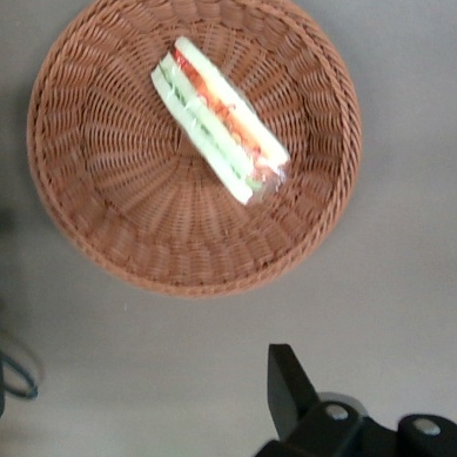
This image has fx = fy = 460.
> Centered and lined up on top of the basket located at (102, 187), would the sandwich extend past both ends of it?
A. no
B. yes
A.
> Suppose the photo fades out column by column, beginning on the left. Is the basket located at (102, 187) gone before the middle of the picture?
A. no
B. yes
B.
